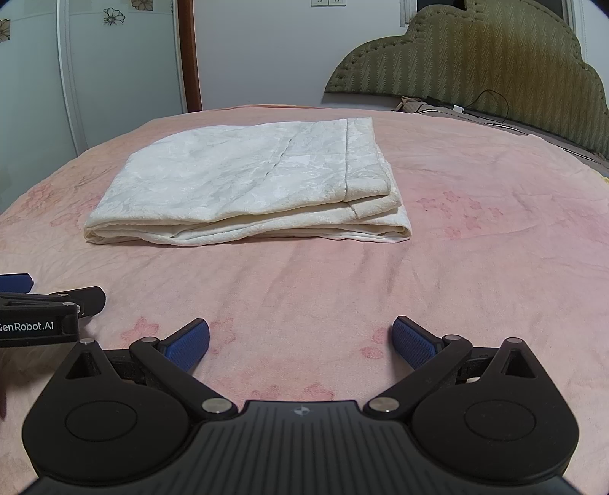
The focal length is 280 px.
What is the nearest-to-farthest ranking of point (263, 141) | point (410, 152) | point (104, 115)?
point (263, 141), point (410, 152), point (104, 115)

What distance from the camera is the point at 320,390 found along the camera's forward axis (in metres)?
0.109

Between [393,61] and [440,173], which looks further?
[393,61]

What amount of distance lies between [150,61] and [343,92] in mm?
1012

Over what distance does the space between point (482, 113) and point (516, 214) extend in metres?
1.399

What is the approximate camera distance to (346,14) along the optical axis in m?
1.037

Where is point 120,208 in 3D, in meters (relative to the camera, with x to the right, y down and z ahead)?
(-0.141, -0.037, 0.183)

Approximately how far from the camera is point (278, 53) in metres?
1.235

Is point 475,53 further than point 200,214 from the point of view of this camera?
Yes

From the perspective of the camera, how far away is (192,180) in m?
0.228

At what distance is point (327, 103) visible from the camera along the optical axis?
1374mm

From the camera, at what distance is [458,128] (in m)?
0.496

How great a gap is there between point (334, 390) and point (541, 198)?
346mm

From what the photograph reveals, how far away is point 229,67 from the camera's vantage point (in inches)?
51.70

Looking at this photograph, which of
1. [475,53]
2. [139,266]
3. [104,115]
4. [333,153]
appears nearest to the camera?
[139,266]

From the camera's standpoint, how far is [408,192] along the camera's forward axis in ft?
0.824

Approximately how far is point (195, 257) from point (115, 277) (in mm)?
61

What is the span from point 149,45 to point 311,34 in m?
0.821

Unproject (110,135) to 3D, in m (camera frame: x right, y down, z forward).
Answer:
(-0.789, -0.493, 0.888)

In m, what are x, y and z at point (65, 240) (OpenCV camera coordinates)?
(-0.233, -0.015, 0.204)

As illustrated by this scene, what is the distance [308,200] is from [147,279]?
118 mm

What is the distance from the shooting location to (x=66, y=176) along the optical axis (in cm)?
34.4

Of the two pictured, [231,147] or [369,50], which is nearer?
[231,147]
